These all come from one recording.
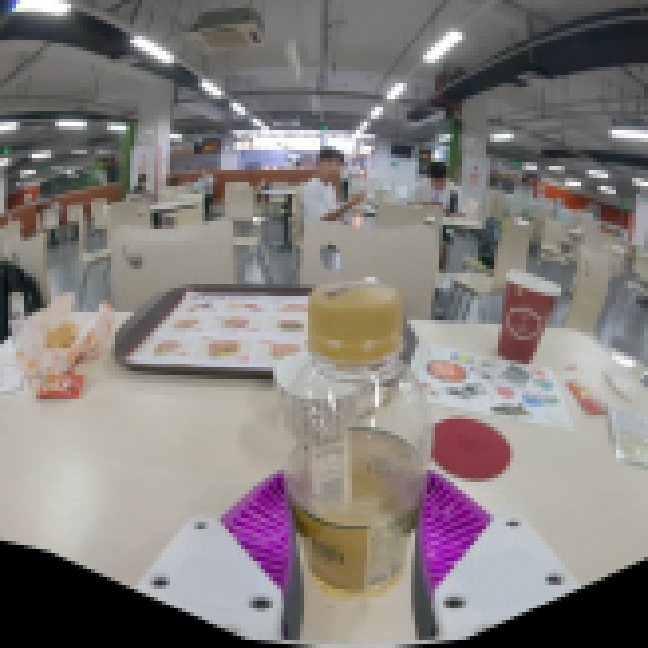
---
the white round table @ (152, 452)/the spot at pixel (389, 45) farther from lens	The spot at pixel (389, 45).
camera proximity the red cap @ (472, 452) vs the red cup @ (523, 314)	The red cap.
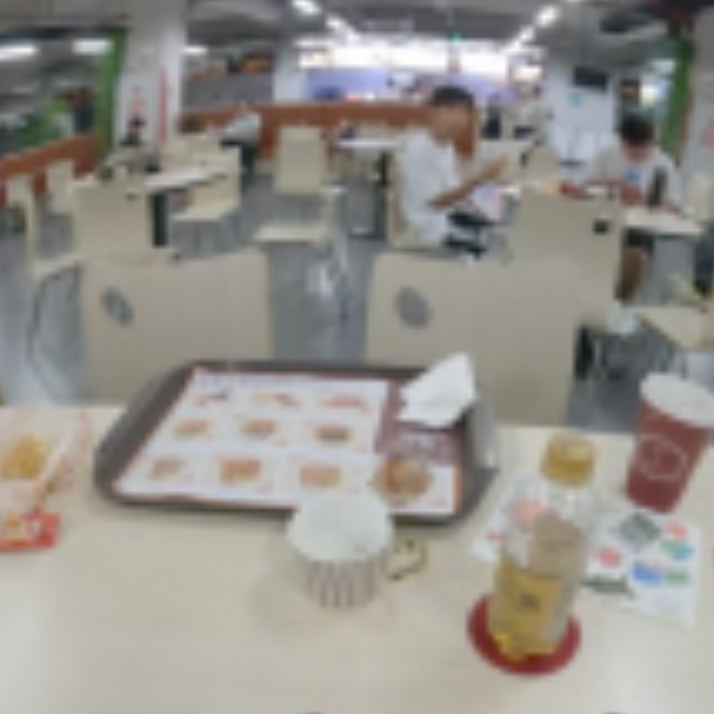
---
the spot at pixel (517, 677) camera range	0.36m.
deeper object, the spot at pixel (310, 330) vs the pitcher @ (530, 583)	The spot at pixel (310, 330).
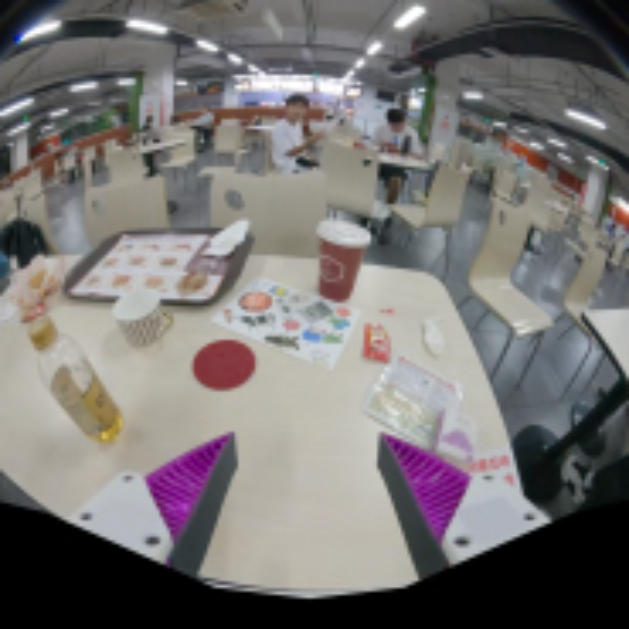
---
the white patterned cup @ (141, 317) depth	0.37m.
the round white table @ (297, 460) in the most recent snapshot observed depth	0.30m.
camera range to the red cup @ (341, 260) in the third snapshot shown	0.47m.
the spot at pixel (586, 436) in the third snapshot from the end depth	0.30m.
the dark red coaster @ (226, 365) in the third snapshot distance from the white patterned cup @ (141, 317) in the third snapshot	0.14m.
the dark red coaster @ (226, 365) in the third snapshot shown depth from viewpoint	0.39m.
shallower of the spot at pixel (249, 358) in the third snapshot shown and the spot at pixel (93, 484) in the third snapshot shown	The spot at pixel (93, 484) in the third snapshot shown.
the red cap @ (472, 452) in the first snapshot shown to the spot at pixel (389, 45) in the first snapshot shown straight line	5.72m.
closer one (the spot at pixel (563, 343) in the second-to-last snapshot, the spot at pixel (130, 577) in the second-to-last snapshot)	The spot at pixel (130, 577) in the second-to-last snapshot.
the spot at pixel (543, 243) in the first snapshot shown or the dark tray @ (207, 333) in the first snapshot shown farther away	The spot at pixel (543, 243) in the first snapshot shown.
